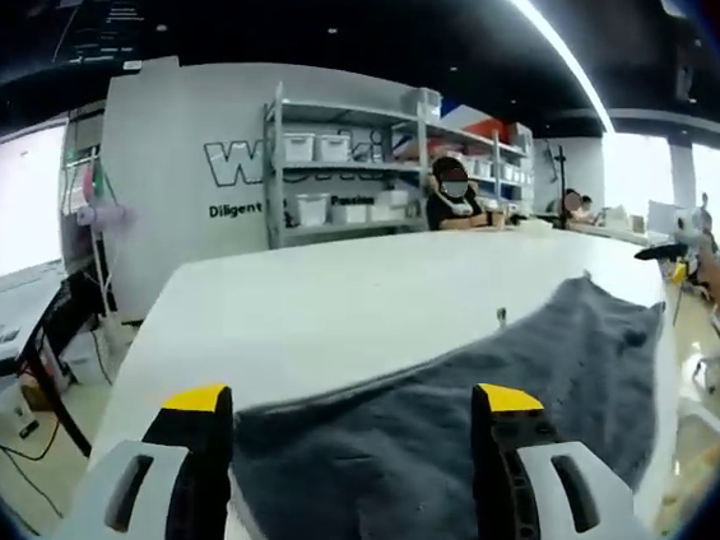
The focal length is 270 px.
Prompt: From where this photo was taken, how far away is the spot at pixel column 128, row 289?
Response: ~6.1 ft.

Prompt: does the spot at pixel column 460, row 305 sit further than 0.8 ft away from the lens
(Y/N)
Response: Y.

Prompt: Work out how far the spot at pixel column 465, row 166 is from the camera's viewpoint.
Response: ~9.8 ft.

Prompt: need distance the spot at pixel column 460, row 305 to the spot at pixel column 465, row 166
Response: ~10.1 ft.

